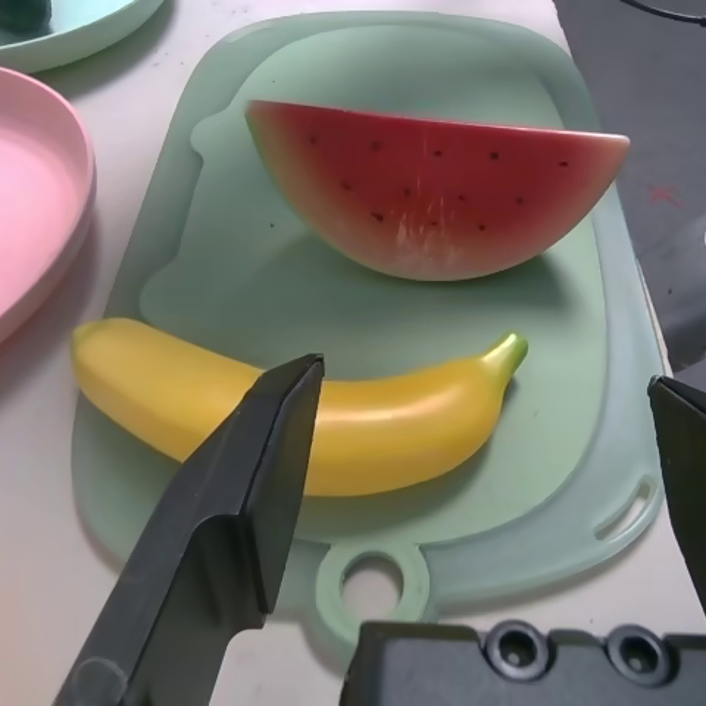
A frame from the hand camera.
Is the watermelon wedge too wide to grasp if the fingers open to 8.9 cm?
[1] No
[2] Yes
[1]

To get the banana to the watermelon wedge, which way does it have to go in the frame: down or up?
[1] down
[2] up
[2]

